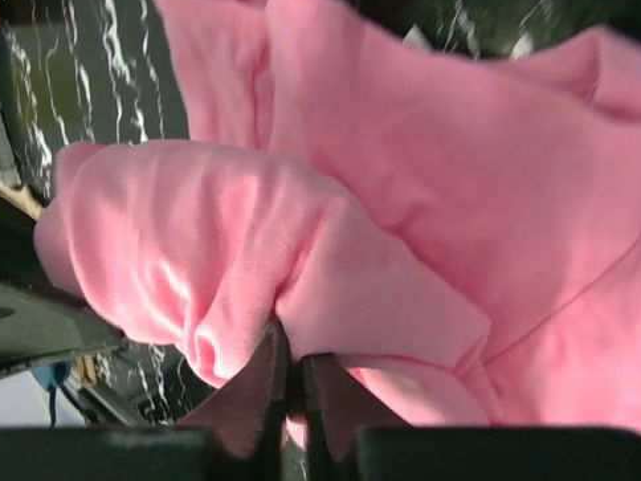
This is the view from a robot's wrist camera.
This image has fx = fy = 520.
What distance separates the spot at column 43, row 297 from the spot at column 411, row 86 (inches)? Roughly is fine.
6
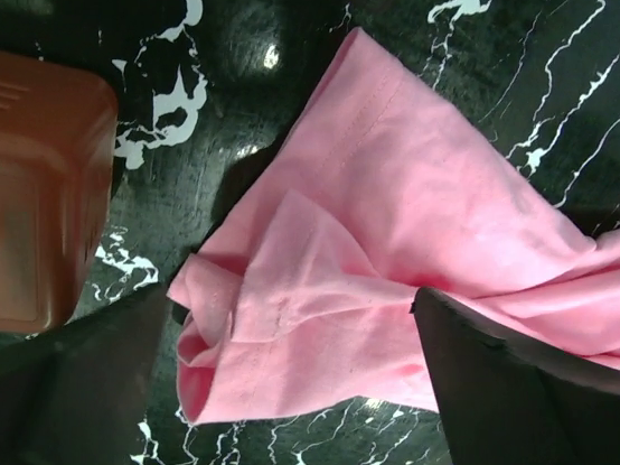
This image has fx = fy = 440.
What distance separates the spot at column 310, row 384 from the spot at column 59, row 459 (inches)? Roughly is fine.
4
